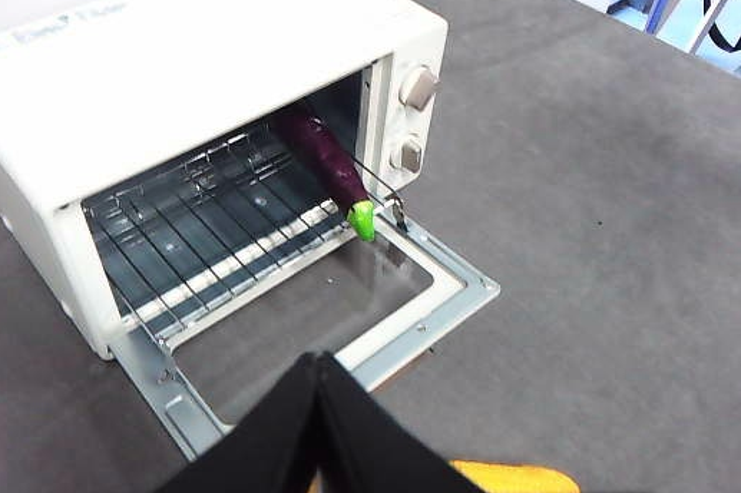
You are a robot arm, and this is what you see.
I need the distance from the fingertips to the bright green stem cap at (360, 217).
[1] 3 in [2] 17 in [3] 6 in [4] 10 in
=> [2] 17 in
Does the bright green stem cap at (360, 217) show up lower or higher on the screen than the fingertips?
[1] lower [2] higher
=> [2] higher
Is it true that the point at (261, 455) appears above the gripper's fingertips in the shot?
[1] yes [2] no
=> [2] no
